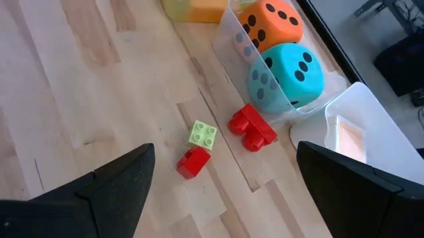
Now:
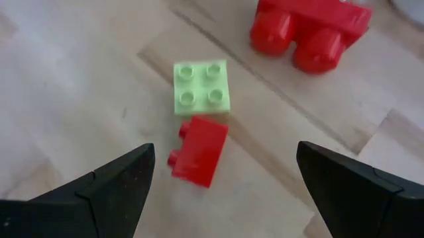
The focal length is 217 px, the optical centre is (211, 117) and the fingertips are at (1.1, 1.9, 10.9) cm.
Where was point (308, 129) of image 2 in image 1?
[237, 173]
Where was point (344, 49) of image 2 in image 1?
[263, 145]
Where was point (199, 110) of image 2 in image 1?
[199, 145]
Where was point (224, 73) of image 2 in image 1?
[215, 133]
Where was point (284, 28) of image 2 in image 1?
[244, 126]
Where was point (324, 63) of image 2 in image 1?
[254, 147]
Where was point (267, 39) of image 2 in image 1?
[236, 127]
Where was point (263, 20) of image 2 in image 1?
[237, 119]
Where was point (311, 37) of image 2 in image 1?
[253, 135]
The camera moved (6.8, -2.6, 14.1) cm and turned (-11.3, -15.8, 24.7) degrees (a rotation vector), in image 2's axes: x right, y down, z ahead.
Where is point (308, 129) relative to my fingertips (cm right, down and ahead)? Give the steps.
In image 1: (237, 173)
Lens distortion: small
Without the rotation = (237, 173) rotated by (11.3, 15.8, -24.7) degrees = (312, 103)
Parallax in y = 103 - 129 = -26 px
Pixels from centre = 103 - 117 = -14 px
Depth = (focal length * move down - pixels from centre * move ahead) / parallax = (217 * (-2.6) - (-14) * 14.1) / (-26) = (-564.2 - (-197.4)) / (-26) = -366.8 / (-26) = 14.1 cm
Right of the camera = (x - centre x) * depth / focal length = (308 - 211) * 14.1 / 217 = 6.3 cm
Down from the camera = (y - centre y) * depth / focal length = (129 - 117) * 14.1 / 217 = 0.8 cm
From the fingertips = (right, down, depth) - fingertips = (6.3, 0.8, 14.1) - (1.1, 1.9, 10.9) = (5.2, -1.1, 3.2) cm
Would closing now pinch that exact spot? no
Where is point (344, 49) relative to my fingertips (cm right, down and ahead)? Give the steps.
In image 1: (263, 145)
Lens distortion: small, but there's too little parallax to triangulate reliably
Estimated depth ~ 12.8 cm
Right of the camera = (x - centre x) * depth / focal length = (344 - 211) * 12.8 / 217 = 7.8 cm
Down from the camera = (y - centre y) * depth / focal length = (49 - 117) * 12.8 / 217 = -4.0 cm
From the fingertips = (right, down, depth) - fingertips = (7.8, -4.0, 12.8) - (1.1, 1.9, 10.9) = (6.7, -5.9, 1.9) cm
Would closing now pinch that exact spot? no
